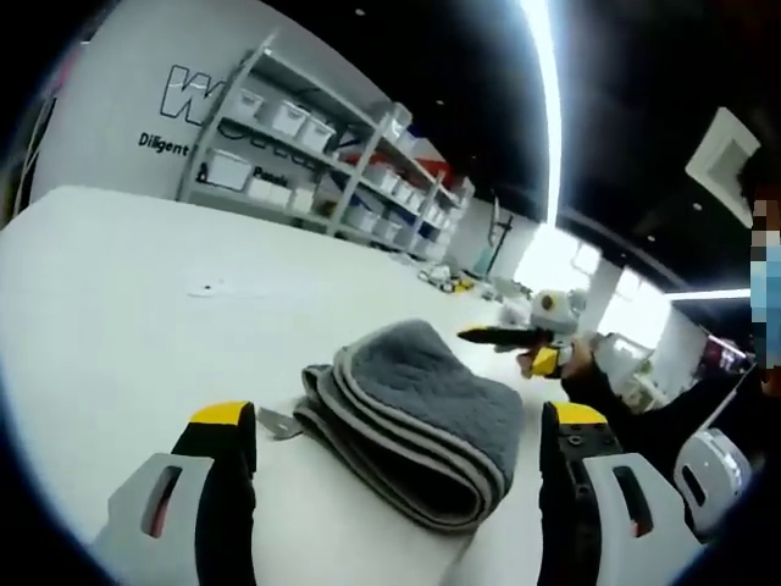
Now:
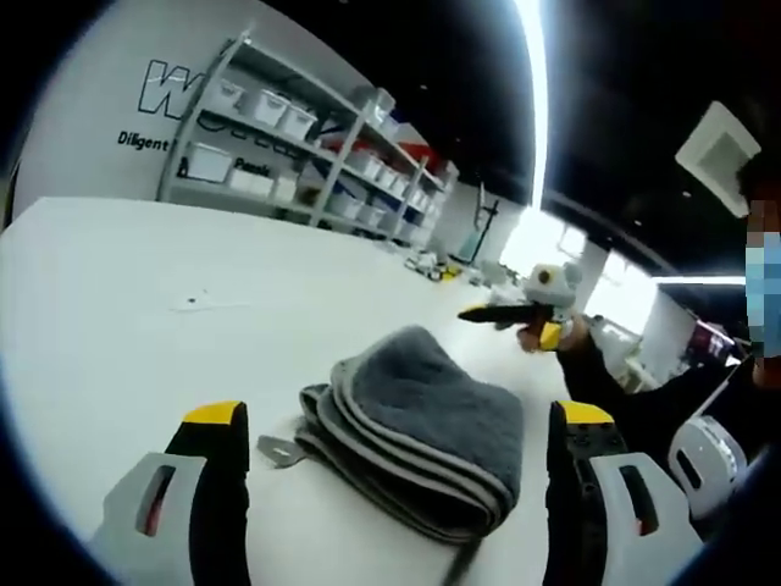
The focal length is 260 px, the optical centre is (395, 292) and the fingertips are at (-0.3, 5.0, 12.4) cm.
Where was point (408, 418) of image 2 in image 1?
[405, 398]
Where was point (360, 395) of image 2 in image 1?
[359, 373]
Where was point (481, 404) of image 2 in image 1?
[478, 393]
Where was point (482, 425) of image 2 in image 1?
[478, 411]
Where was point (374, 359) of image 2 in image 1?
[375, 344]
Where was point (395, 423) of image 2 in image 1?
[392, 401]
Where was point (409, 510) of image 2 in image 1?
[402, 494]
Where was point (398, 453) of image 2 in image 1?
[392, 427]
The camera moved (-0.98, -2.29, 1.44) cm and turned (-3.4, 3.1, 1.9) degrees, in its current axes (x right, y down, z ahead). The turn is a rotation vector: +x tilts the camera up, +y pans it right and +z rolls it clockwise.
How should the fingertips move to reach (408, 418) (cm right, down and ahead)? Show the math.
Same point in image 1: (405, 398)
Lens distortion: too large to triangulate
Depth by eye ≈ 16.9 cm
Right of the camera ≈ 0.9 cm
Down from the camera ≈ 8.9 cm
Offset = (right, down, depth) − fingertips = (0.9, 8.9, 16.9) − (-0.3, 5.0, 12.4) = (1.2, 3.9, 4.5) cm
Between the fingers? no
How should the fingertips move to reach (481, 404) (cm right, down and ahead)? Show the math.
Same point in image 1: (478, 393)
Lens distortion: too large to triangulate
Depth by eye ≈ 20.0 cm
Right of the camera ≈ 7.4 cm
Down from the camera ≈ 9.7 cm
Offset = (right, down, depth) − fingertips = (7.4, 9.7, 20.0) − (-0.3, 5.0, 12.4) = (7.7, 4.7, 7.6) cm
Between the fingers? no
